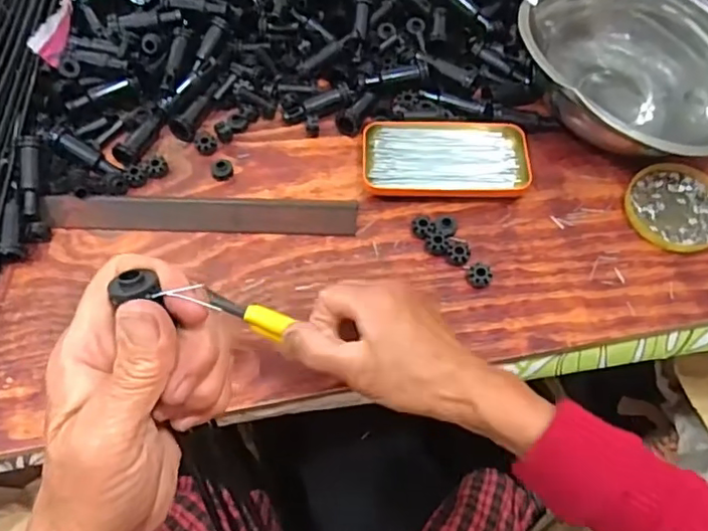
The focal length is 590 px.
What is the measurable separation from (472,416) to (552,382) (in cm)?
67.3

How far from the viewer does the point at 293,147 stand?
21.86 inches

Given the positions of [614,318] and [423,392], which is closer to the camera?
[423,392]

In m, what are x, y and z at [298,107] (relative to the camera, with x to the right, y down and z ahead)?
(-0.053, -0.150, 0.561)

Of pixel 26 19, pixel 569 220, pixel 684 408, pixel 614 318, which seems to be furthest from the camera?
pixel 684 408

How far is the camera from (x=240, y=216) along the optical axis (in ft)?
1.661

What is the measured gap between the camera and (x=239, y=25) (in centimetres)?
58.2

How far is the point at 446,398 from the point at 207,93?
1.239 ft

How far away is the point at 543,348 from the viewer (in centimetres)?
46.3

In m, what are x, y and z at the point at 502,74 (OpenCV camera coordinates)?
(0.147, -0.189, 0.589)

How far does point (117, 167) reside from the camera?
0.533m

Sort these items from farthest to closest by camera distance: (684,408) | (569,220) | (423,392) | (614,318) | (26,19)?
(684,408) → (26,19) → (569,220) → (614,318) → (423,392)

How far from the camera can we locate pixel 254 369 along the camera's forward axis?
450 millimetres

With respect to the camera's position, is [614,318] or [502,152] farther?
[502,152]

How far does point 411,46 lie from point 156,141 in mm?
269

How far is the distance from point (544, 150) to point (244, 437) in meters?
0.845

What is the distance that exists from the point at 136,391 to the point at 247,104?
39.0 centimetres

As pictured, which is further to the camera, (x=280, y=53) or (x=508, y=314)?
(x=280, y=53)

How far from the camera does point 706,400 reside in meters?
0.684

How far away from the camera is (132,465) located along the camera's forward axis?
0.221 meters

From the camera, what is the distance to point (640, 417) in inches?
36.10

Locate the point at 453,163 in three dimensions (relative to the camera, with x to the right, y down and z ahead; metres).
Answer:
(0.091, -0.093, 0.543)

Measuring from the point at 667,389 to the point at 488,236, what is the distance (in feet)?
1.398
